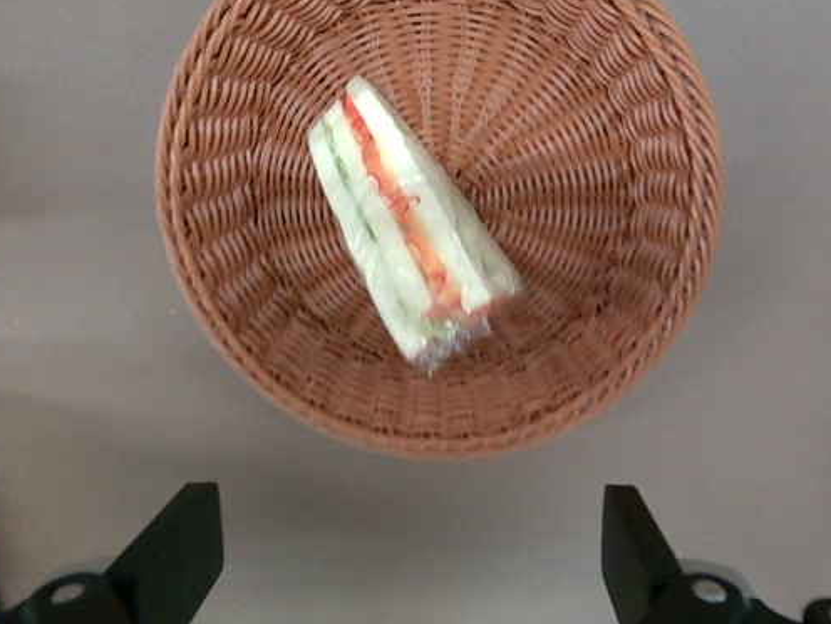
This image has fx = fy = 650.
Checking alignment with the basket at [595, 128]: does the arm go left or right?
Right.
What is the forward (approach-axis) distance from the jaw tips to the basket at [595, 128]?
0.22m.
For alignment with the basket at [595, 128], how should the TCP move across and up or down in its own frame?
Right by 0.09m, up by 0.11m.
